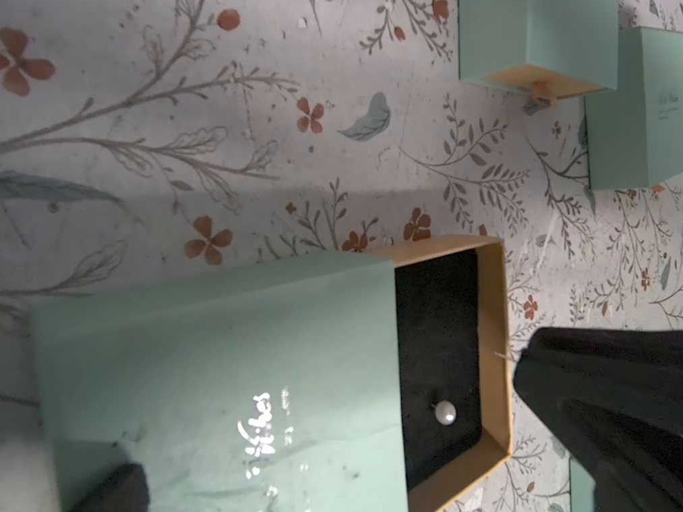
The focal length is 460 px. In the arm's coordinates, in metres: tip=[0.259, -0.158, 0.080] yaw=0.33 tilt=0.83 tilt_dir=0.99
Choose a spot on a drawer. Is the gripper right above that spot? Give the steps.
Drawer: at (493, 314)
Going straight down, the gripper lands at: (299, 442)
Offset right in the image ~ 0.092 m
Offset up in the image ~ 0.019 m
Image right, in the arm's axes = (cos(yaw), sin(yaw)) = (cos(0.33), sin(0.33)) = (0.946, 0.324)
Image up, in the arm's axes = (-sin(yaw), cos(yaw)) = (-0.324, 0.946)
Move = offset right * image right + offset up * image up = 0.092 * (0.946, 0.324) + 0.019 * (-0.324, 0.946) = (0.081, 0.048) m
Target = tip + move = (0.259, -0.158) + (0.081, 0.048) = (0.340, -0.110) m
Length of the move = sqrt(0.081**2 + 0.048**2) = 0.094 m
Lined up (within 0.02 m)? 0.094 >= 0.02, so no
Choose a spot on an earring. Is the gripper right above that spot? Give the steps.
Earring: at (447, 413)
Going straight down, the gripper lands at: (299, 442)
Offset right in the image ~ 0.074 m
Offset up in the image ~ -0.015 m (measured in the arm's xy plane; from this camera angle, the point appears above the landing spot)
Image right, in the arm's axes = (cos(yaw), sin(yaw)) = (cos(0.33), sin(0.33)) = (0.946, 0.324)
Image up, in the arm's axes = (-sin(yaw), cos(yaw)) = (-0.324, 0.946)
Move = offset right * image right + offset up * image up = 0.074 * (0.946, 0.324) + (-0.015) * (-0.324, 0.946) = (0.075, 0.010) m
Target = tip + move = (0.259, -0.158) + (0.075, 0.010) = (0.334, -0.148) m
Length of the move = sqrt(0.075**2 + 0.010**2) = 0.076 m
Lined up (within 0.02 m)? 0.076 >= 0.02, so no
